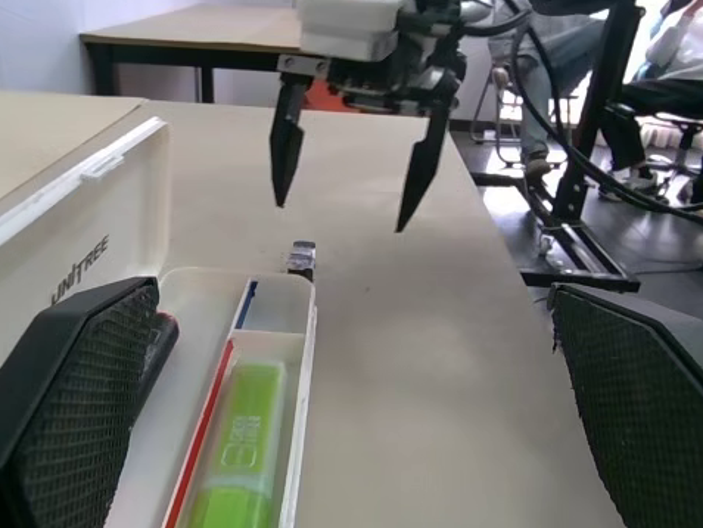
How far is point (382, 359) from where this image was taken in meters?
0.33

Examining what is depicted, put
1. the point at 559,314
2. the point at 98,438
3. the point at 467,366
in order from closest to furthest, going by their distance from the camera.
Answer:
the point at 98,438, the point at 559,314, the point at 467,366

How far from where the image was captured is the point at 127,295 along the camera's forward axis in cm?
9.0

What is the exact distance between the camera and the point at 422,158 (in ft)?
1.14

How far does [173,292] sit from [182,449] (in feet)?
0.42

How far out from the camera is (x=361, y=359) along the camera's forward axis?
326mm

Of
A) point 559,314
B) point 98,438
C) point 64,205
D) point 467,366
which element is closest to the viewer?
point 98,438

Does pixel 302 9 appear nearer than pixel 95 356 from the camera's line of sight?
No

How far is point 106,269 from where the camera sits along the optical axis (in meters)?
0.27

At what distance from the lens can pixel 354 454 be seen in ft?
0.86

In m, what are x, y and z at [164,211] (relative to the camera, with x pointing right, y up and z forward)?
(-0.110, 0.031, 0.335)

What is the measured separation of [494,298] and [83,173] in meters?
0.28

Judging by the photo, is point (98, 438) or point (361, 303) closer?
point (98, 438)

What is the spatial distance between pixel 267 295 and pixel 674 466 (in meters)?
0.31

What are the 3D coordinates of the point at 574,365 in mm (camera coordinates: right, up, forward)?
(37, -17, 98)

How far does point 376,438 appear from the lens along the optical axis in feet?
0.89

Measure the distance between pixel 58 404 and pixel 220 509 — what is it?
6.85 inches

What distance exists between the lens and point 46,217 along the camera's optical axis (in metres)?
0.20

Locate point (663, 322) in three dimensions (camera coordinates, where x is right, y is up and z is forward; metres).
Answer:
(0.041, -0.008, 0.078)

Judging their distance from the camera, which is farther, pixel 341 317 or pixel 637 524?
pixel 341 317

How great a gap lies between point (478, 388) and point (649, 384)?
0.797 ft

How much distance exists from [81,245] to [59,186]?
0.05 meters

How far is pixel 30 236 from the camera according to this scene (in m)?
0.19
